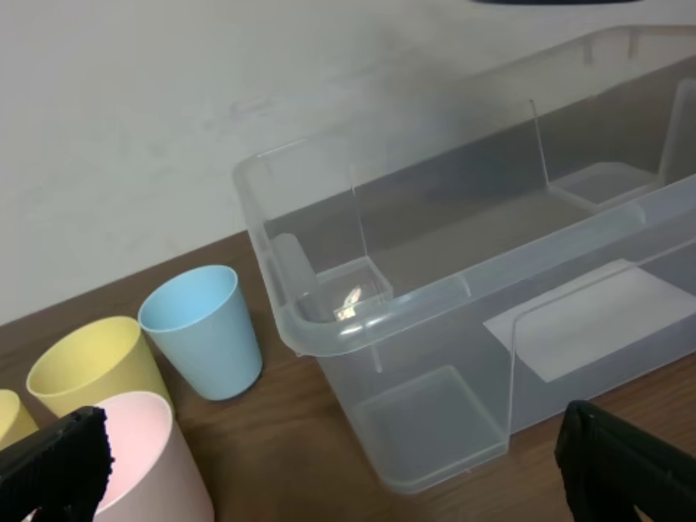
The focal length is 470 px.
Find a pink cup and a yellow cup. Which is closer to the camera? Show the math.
Pink cup: at (157, 492), depth ≈ 21.9 cm
Yellow cup: at (90, 361), depth ≈ 34.7 cm
Comparison: 21.9 < 34.7
Closer: pink cup
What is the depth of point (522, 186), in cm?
48.5
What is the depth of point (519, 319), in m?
0.212
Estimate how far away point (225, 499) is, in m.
0.291
